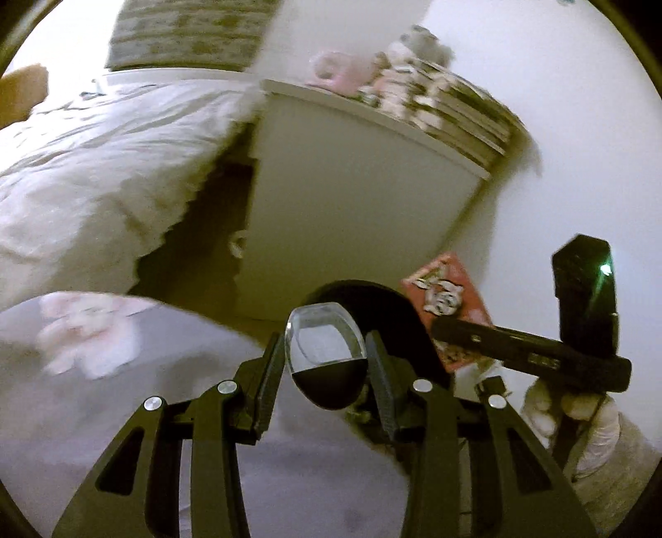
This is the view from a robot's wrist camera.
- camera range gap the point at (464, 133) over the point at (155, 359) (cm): 31
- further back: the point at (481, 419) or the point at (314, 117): point at (314, 117)
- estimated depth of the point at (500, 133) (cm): 44
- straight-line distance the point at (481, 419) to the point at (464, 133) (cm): 64
